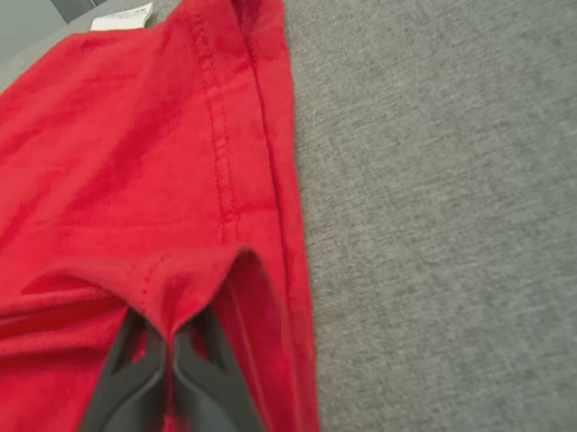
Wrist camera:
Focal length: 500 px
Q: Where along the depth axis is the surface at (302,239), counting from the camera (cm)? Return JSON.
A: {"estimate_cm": 12.7}
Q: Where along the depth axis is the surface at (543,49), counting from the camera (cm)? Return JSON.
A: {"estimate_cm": 14.8}
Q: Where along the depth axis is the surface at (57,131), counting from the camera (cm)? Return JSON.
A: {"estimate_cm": 17.9}
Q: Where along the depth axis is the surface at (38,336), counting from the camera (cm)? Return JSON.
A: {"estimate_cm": 11.6}
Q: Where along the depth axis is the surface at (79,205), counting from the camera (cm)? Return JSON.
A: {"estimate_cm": 14.8}
